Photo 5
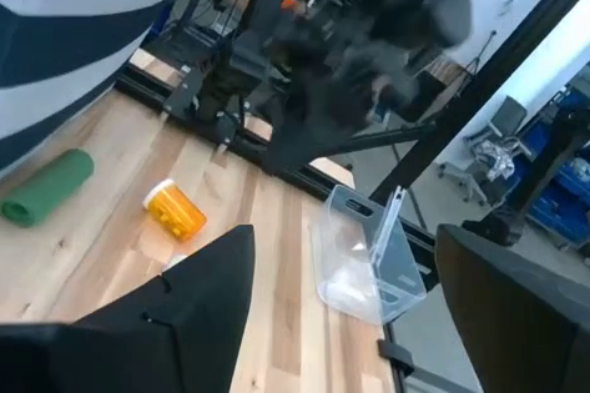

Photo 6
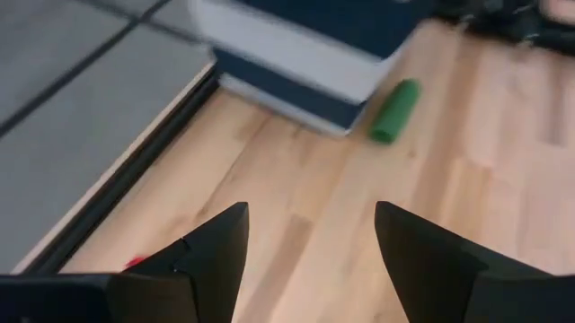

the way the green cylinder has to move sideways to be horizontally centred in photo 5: right.
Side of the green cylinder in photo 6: right.
